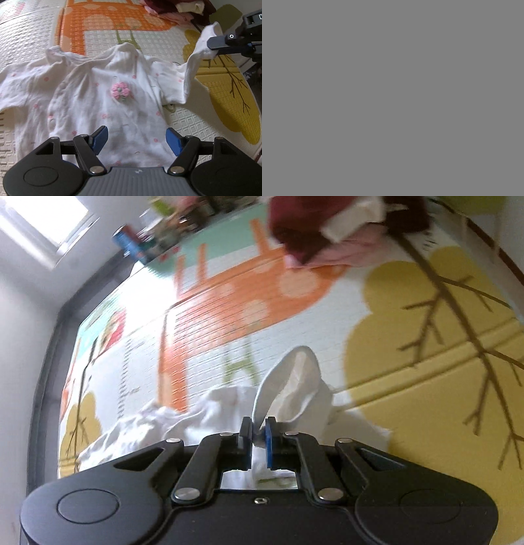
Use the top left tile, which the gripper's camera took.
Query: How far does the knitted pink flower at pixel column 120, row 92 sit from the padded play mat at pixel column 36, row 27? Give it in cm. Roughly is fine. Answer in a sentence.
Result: The real-world distance between the padded play mat at pixel column 36, row 27 and the knitted pink flower at pixel column 120, row 92 is approximately 29 centimetres.
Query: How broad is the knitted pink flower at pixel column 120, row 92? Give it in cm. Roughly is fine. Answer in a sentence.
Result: The real-world width of the knitted pink flower at pixel column 120, row 92 is close to 3 centimetres.
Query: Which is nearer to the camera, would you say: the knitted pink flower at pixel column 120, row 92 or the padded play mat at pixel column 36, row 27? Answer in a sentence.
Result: Looking at the knitted pink flower at pixel column 120, row 92 and the padded play mat at pixel column 36, row 27, what sits nearer the lens is the knitted pink flower.
